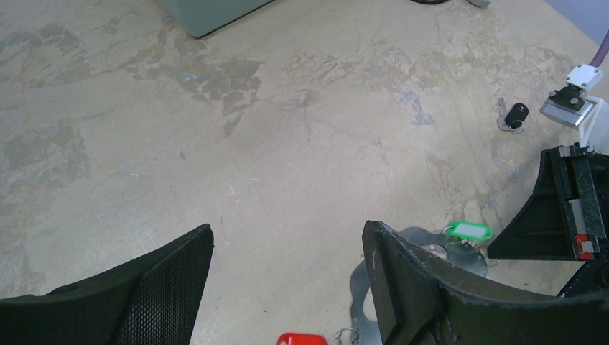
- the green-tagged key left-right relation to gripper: right
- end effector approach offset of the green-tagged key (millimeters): 100
